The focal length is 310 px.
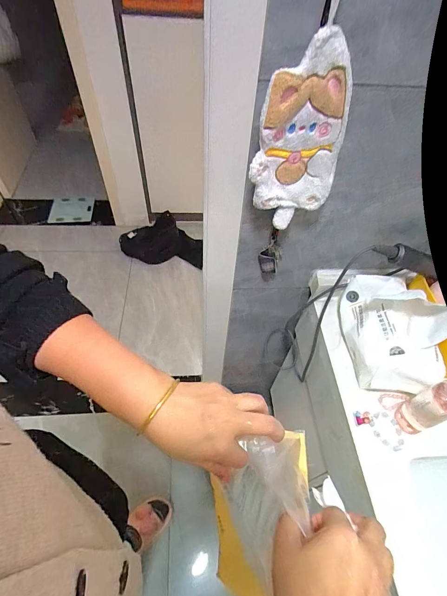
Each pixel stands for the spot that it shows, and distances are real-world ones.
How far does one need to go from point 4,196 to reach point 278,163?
2536 millimetres

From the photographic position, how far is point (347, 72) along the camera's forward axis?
1.209ft

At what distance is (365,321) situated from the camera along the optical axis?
586 millimetres

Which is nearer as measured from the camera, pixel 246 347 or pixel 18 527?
pixel 18 527

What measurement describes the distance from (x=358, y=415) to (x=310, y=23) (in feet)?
1.823

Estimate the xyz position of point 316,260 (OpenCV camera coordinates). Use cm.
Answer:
(19.4, -7.8, 65.5)

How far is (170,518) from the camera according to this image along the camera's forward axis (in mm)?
1081

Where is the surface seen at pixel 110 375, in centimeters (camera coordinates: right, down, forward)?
(-10.3, 7.1, 28.9)

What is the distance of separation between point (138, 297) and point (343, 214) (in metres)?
1.282

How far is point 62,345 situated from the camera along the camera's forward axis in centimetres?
28.7

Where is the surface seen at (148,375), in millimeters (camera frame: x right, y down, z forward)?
(-71, 73, 297)

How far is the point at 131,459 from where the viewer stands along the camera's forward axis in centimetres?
121.5

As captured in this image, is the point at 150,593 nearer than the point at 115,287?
Yes

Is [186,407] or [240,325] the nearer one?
[186,407]

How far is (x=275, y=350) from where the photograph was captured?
3.128 ft

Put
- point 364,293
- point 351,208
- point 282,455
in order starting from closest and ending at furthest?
point 282,455, point 351,208, point 364,293

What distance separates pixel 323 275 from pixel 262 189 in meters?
0.298

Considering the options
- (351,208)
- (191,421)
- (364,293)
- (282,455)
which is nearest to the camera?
(191,421)

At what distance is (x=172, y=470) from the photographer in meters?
1.184

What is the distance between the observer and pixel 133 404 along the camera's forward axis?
0.286m

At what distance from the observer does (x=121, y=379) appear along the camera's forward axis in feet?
0.949

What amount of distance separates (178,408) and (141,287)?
147.5 cm

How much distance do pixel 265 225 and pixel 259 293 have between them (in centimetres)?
20.4
